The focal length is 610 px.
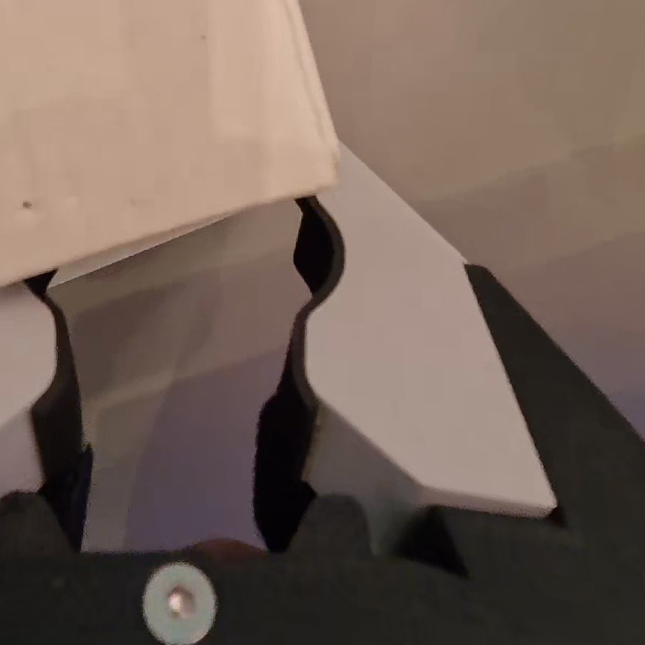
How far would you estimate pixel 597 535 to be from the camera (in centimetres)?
7.2

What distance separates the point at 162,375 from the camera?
22.8 centimetres

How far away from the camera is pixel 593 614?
2.63 inches

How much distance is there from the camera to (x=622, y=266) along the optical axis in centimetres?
27.0

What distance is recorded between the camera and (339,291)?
0.296 ft

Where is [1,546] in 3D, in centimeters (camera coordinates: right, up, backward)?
(-3.0, -2.0, -5.7)

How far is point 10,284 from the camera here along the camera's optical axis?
3.08 inches

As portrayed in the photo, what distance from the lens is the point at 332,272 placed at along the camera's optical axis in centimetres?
9.3

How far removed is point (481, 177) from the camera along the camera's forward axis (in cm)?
24.8

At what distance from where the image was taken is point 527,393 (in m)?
0.08

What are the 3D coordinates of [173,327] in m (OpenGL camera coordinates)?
(-0.057, -0.001, -0.226)
